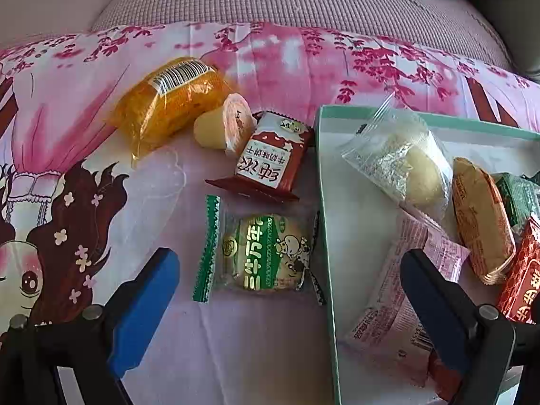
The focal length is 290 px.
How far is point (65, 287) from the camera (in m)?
0.15
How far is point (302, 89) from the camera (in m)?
0.26
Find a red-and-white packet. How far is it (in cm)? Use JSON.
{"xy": [272, 158], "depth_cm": 19.6}
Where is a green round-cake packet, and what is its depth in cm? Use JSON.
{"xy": [265, 253], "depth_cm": 16.5}
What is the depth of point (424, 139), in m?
0.18
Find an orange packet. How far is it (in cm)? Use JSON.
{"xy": [170, 101], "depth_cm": 19.6}
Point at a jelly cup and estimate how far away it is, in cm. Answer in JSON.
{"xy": [225, 129], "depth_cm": 19.3}
